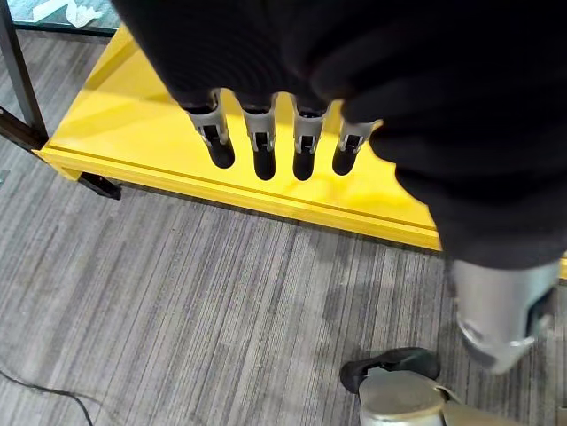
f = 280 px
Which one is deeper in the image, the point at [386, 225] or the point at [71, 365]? the point at [71, 365]
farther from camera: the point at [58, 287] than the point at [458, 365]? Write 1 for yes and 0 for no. 1
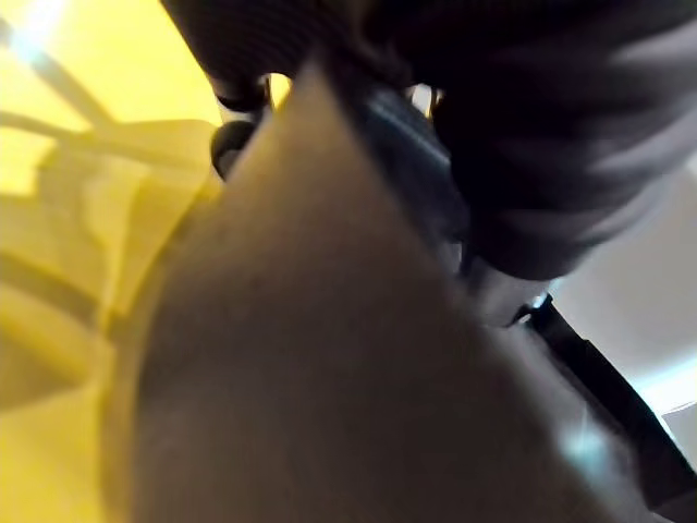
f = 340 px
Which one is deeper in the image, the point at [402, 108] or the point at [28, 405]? the point at [28, 405]
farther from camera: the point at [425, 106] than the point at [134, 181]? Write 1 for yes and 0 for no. 0
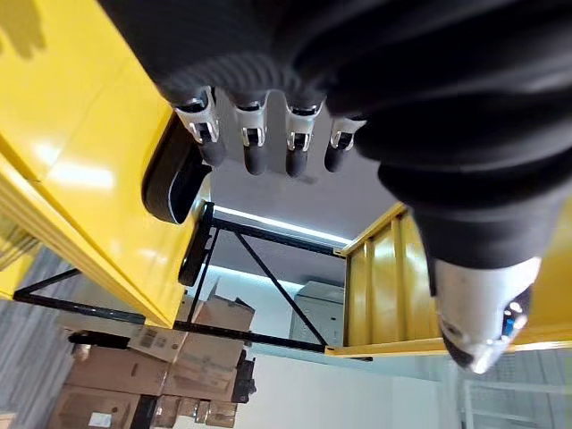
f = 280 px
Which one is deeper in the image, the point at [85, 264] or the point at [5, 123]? the point at [85, 264]
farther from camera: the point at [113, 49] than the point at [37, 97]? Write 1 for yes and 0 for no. 1
